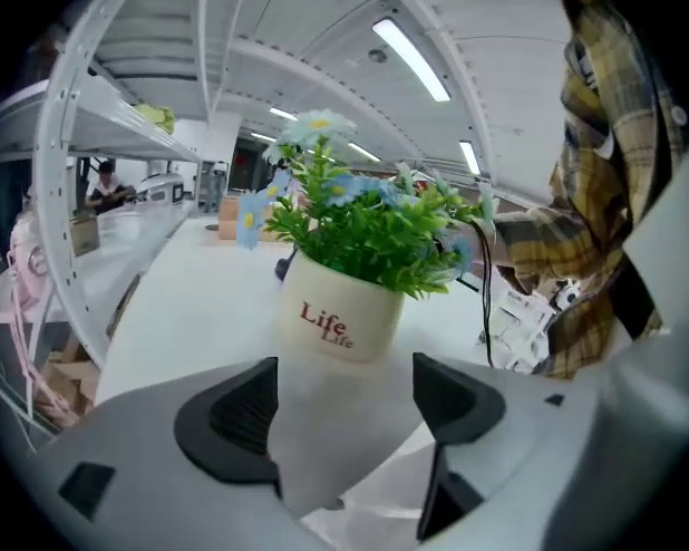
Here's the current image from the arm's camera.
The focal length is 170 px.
The surface at (199, 254) has a depth from the camera of 23.1 cm.
Seen from the camera, the surface at (327, 247) lies at a depth of 13.7 cm.
Along the camera's viewing axis, the surface at (288, 368) is 11.9 cm out.
From the viewpoint of this photo, the surface at (212, 249) is 26.2 cm away.
The distance separating the surface at (327, 247) and the surface at (212, 249) is roughly 26.0 cm.
In this image, the depth of the surface at (268, 398) is roughly 6.4 cm.
The estimated distance from the surface at (288, 368) to the surface at (213, 287) is 14.4 cm.
Measured from the camera, the surface at (476, 194) is 345.6 cm away.
